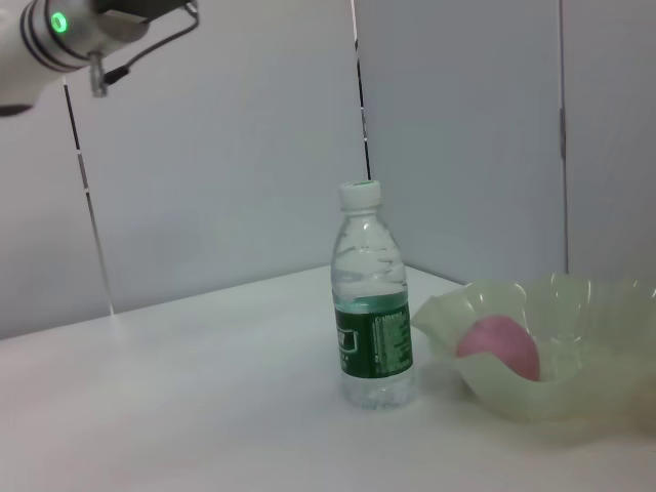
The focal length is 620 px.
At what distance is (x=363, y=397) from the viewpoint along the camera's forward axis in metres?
0.49

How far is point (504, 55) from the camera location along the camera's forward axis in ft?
2.10

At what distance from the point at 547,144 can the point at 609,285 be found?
150mm

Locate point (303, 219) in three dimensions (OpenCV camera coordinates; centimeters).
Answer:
(-4.7, -4.2, 93.2)

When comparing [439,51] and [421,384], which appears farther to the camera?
[439,51]

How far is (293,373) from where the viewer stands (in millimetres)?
581

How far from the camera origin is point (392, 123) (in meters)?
0.87

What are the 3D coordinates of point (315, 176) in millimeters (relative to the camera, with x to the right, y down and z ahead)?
(-30, -106, 927)

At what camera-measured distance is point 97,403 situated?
22.27 inches

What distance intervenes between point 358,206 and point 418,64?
388mm

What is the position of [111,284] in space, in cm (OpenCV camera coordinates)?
(-29.9, 4.9, 83.4)

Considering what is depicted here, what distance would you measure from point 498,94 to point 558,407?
35.2cm

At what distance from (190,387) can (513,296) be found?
0.31 m

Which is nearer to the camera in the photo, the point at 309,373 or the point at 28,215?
the point at 309,373

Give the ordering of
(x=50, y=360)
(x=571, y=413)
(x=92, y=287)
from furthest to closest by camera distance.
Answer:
(x=92, y=287), (x=50, y=360), (x=571, y=413)

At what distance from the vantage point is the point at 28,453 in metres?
0.49

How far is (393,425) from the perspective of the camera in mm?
468

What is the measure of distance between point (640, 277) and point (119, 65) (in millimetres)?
644

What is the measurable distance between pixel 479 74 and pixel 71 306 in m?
0.58

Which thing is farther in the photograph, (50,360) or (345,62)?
(345,62)

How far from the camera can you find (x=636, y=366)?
49.3cm

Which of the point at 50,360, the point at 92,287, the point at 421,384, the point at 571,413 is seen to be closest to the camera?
the point at 571,413

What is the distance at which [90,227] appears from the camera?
0.81 m
